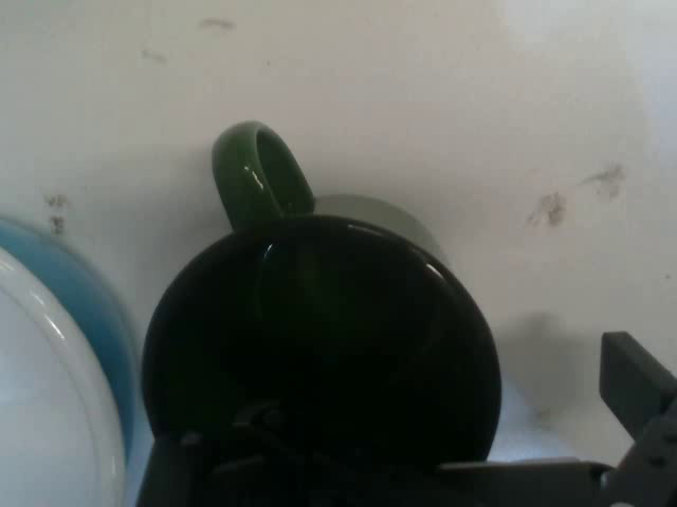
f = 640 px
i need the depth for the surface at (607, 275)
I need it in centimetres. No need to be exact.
Roughly 23cm

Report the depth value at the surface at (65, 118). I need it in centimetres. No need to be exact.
Roughly 23cm

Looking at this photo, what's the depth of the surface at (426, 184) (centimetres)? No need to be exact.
Roughly 22cm

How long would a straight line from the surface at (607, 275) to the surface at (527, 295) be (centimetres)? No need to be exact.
Roughly 3cm

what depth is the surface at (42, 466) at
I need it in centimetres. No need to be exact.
Roughly 26cm

